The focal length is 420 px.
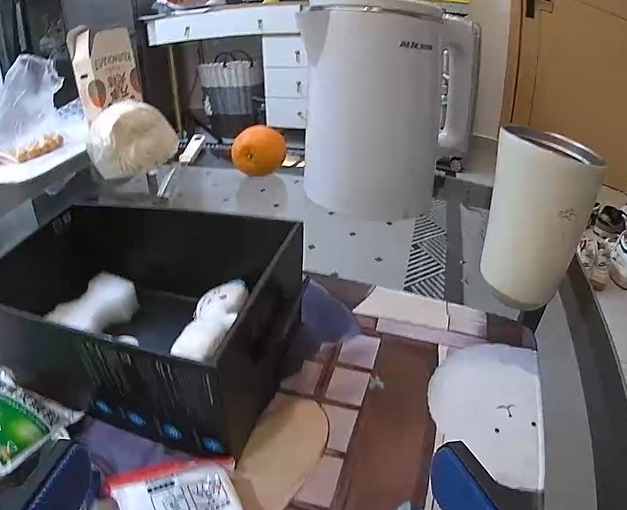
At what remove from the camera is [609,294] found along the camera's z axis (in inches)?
43.96

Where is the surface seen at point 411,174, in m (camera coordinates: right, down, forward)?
(0.099, -0.082, 0.407)

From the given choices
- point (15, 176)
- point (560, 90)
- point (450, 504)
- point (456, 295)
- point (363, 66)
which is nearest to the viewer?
point (450, 504)

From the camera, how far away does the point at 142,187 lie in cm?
48.9

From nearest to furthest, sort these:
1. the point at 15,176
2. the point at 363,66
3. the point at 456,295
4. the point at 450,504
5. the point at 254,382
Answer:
the point at 450,504
the point at 254,382
the point at 456,295
the point at 363,66
the point at 15,176

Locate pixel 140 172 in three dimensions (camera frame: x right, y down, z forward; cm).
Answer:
(-22.8, -11.9, 52.0)

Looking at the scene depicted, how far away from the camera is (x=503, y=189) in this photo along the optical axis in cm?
28.1

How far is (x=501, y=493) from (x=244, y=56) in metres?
2.352

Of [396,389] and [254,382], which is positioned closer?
[254,382]

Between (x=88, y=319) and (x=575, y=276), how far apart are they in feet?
1.395

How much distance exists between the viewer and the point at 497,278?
0.303m

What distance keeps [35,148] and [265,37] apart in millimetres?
1241

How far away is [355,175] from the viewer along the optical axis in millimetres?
408

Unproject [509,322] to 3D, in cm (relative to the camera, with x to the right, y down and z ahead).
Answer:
(14.8, 4.5, 28.6)

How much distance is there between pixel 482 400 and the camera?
0.222m

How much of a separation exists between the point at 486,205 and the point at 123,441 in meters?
0.455

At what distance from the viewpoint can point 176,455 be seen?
18.2 cm

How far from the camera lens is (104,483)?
0.163 metres

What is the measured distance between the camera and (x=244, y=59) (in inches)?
81.50

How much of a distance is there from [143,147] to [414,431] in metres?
0.487

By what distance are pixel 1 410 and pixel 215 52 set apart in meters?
2.575

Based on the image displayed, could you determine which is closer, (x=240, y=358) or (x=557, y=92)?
(x=240, y=358)

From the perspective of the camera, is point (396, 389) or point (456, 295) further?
point (456, 295)
